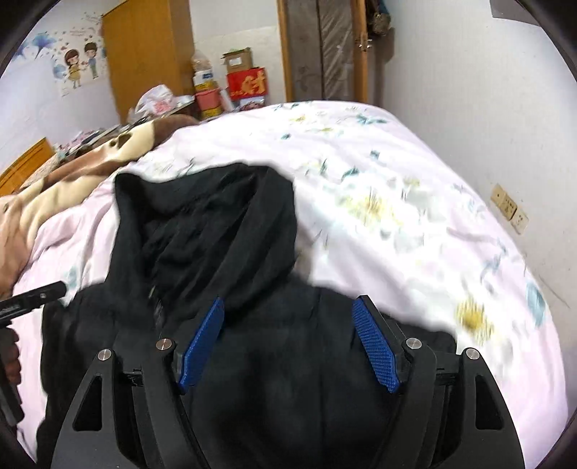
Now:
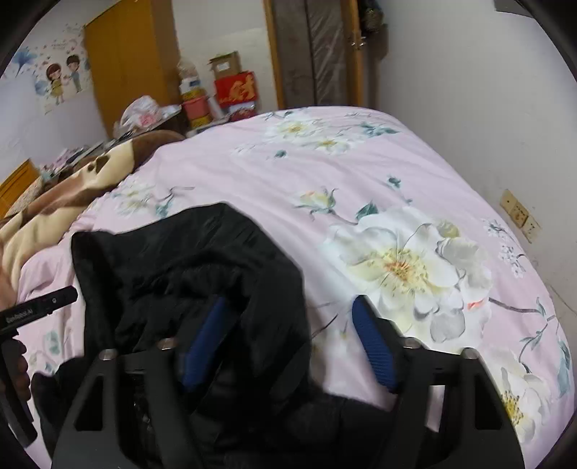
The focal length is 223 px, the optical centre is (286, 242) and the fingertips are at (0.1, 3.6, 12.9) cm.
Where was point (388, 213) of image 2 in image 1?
[366, 173]
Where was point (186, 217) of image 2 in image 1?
[208, 173]
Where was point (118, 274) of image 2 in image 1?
[154, 205]
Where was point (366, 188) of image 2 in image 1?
[352, 159]
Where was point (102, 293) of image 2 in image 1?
[137, 219]
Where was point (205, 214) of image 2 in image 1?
[224, 170]
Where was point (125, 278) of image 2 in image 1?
[159, 209]
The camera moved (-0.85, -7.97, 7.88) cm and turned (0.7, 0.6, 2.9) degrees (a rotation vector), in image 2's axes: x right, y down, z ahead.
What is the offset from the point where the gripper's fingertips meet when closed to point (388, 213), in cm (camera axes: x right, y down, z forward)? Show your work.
In image 1: (366, 173)
Lens distortion: too large to triangulate
Depth by eye ≈ 27.3 cm
Right of the camera ≈ 13.5 cm
Down from the camera ≈ -3.8 cm
From the fingertips = (right, down, depth) − fingertips = (13.5, -3.8, 27.3) − (0.1, 3.6, 12.9) = (13.4, -7.4, 14.4) cm
Between the fingers? no
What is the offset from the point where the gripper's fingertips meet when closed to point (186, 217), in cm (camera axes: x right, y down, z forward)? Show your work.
In image 1: (208, 173)
Lens distortion: too large to triangulate
Depth by eye ≈ 27.5 cm
Right of the camera ≈ -13.4 cm
Down from the camera ≈ -3.3 cm
From the fingertips = (right, down, depth) − fingertips = (-13.4, -3.3, 27.5) − (0.1, 3.6, 12.9) = (-13.5, -6.9, 14.6) cm
Between the fingers? no
